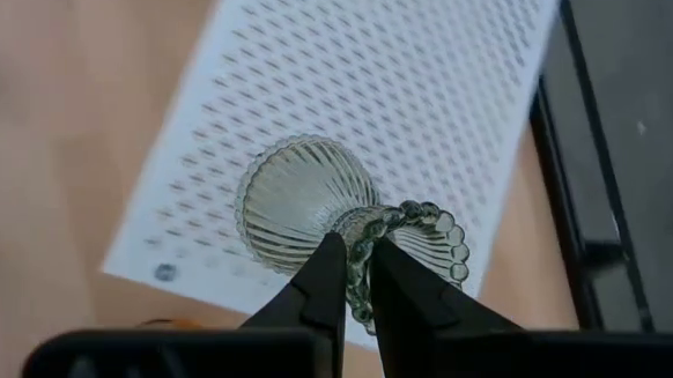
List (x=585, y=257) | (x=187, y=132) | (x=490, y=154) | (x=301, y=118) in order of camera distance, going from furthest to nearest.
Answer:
(x=585, y=257)
(x=490, y=154)
(x=301, y=118)
(x=187, y=132)

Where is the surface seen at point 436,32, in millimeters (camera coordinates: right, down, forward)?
(70, -110, 266)

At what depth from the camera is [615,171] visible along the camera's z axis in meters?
1.807

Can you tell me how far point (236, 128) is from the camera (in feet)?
0.707

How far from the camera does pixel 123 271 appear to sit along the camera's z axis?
0.630ft

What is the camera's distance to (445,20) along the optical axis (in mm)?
269

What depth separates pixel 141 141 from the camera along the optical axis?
33.8 centimetres

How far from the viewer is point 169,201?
20.1 cm

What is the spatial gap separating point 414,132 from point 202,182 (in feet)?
0.459

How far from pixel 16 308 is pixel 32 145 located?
0.448 feet

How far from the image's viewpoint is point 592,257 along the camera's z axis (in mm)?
497

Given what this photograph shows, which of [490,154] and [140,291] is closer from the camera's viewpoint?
[490,154]

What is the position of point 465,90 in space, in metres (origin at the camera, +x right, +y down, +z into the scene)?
(0.092, -0.070, 0.271)

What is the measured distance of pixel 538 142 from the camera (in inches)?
19.51

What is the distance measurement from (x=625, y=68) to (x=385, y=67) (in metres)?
2.180

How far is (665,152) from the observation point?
1.924 meters

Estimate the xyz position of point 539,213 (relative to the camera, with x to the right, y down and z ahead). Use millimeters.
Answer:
(261, 31, 490)

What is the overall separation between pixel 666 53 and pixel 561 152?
2121 mm

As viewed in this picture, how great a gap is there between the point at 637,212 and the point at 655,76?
0.698m

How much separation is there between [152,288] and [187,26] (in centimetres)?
25.1

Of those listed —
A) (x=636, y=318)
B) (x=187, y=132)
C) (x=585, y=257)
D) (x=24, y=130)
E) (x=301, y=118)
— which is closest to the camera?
(x=187, y=132)

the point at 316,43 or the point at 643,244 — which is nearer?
the point at 316,43
